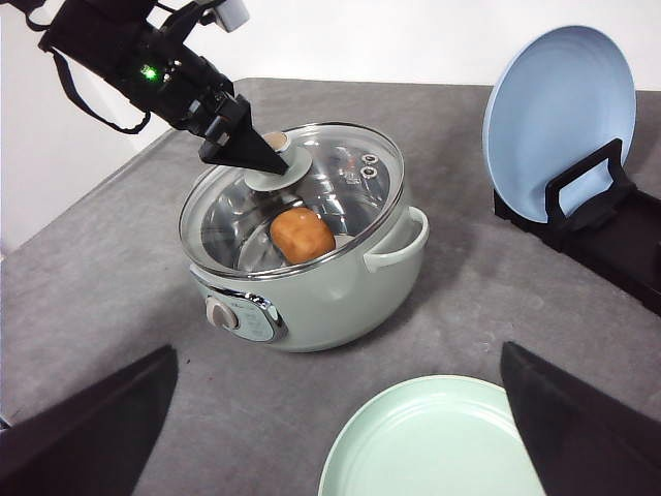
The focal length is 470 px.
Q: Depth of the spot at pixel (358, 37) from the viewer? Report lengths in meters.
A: ~0.870 m
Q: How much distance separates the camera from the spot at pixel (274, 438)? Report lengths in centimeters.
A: ~44.0 cm
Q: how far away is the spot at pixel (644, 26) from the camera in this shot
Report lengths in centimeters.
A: ~62.3 cm
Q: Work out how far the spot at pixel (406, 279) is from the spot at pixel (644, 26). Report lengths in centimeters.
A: ~50.1 cm
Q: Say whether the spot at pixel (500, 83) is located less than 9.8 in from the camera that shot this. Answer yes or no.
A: No
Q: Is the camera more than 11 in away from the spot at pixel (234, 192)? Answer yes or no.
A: Yes
